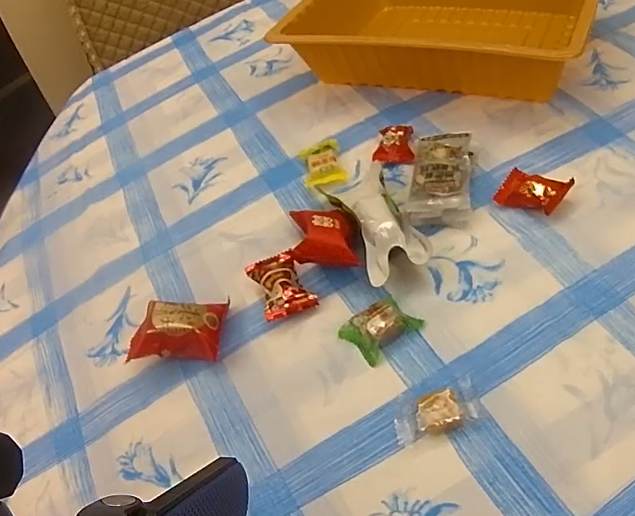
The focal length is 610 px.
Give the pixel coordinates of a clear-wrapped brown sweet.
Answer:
(437, 412)

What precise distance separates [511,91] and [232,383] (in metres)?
0.316

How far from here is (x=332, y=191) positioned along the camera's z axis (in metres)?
0.468

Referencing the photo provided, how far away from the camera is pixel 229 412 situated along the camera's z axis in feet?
1.203

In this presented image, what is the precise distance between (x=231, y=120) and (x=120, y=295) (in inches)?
8.06

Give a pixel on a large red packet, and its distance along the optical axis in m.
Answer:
(177, 329), 0.384 m

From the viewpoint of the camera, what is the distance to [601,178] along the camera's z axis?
0.404 meters

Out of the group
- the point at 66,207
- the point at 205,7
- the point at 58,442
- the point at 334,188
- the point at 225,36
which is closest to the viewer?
the point at 58,442

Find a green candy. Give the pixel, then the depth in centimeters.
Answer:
(379, 327), 35.7 centimeters

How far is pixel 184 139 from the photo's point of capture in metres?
0.581

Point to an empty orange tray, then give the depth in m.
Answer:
[442, 21], 0.604 m

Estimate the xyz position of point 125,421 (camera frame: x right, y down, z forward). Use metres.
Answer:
(-0.130, 0.103, 0.385)

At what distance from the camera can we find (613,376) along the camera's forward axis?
30.7 cm

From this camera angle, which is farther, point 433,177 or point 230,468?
point 433,177

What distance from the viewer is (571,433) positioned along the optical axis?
0.294 m

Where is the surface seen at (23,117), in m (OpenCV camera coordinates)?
(-1.408, -0.670, 2.634)

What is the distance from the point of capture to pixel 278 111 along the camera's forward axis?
1.845 ft

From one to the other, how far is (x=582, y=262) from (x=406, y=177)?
0.492 feet

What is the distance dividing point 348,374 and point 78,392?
20.2 centimetres

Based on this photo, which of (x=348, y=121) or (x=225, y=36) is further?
(x=225, y=36)

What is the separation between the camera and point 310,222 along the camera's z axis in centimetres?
40.7
